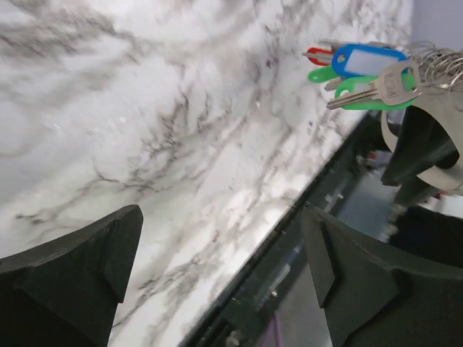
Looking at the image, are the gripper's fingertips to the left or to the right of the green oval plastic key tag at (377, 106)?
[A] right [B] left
B
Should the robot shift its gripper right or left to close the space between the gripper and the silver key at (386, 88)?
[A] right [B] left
A
